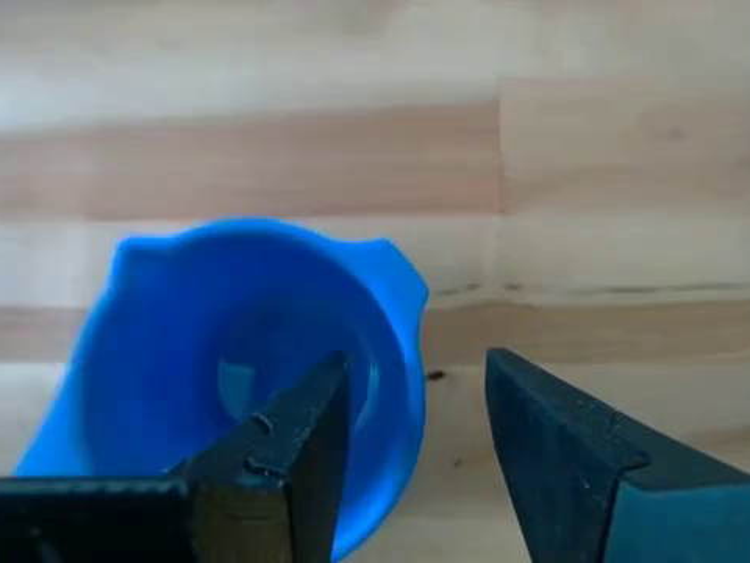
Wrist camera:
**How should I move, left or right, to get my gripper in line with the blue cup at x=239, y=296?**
left

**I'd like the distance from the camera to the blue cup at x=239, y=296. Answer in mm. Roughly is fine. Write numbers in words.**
one hundred thirty-eight millimetres

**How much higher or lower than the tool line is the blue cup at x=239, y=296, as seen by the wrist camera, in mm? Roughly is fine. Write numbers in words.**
up four millimetres

